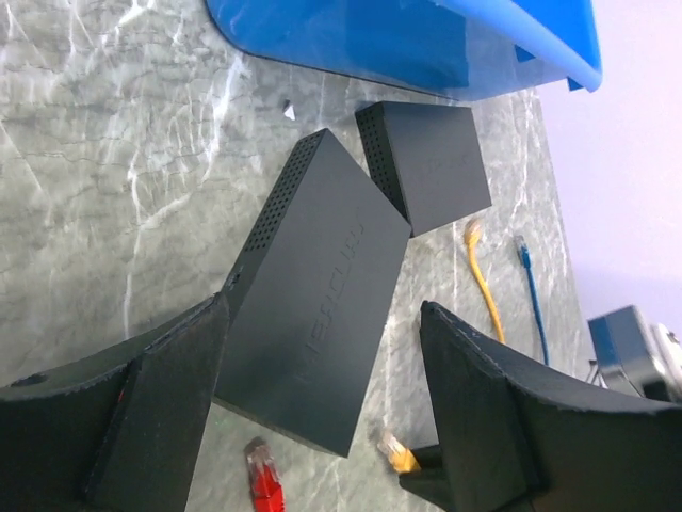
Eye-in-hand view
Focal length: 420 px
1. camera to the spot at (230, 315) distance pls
around 18.9 cm
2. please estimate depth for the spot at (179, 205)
around 19.7 cm
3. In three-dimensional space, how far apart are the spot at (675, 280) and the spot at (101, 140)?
around 79.2 cm
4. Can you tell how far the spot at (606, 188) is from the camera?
around 68.0 cm
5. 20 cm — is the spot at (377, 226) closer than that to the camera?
no
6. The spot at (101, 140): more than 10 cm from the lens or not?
yes
